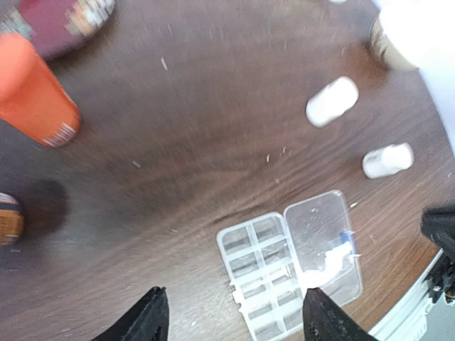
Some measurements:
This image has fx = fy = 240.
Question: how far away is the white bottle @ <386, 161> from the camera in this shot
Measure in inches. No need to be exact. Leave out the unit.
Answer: 10

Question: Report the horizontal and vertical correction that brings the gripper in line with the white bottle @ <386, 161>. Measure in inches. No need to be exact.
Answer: 7 to the right, then 0 up

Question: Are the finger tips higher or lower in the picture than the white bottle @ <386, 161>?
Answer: lower

